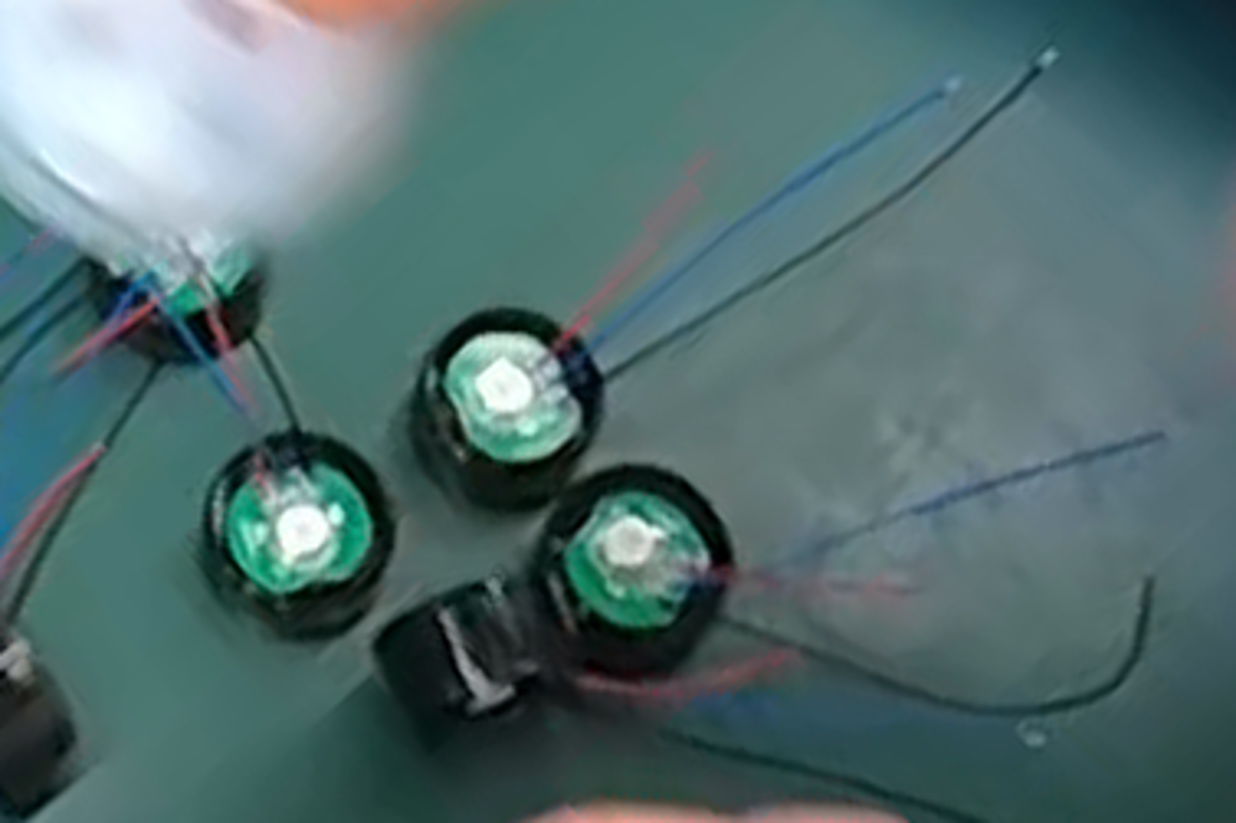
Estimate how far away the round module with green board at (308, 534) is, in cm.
28.0
